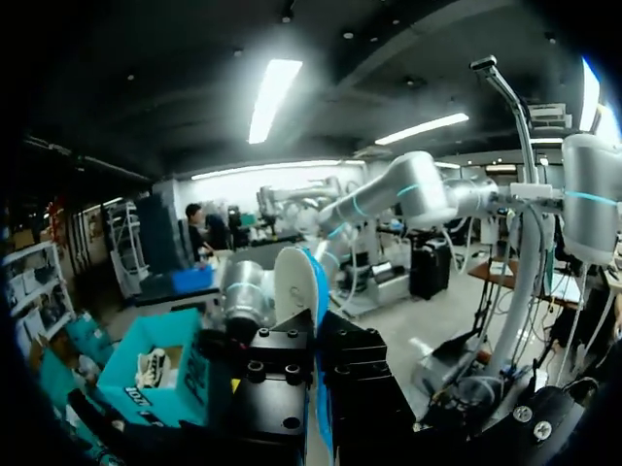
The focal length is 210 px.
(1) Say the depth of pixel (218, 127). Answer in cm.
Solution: 286.5cm, roughly.
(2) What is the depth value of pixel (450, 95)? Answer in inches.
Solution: The depth is 84.3in.
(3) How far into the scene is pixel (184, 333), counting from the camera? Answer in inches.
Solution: Its depth is about 23.8in.
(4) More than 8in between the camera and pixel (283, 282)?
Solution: no
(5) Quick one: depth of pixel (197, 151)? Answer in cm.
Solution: About 368.6cm.
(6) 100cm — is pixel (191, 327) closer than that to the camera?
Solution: yes
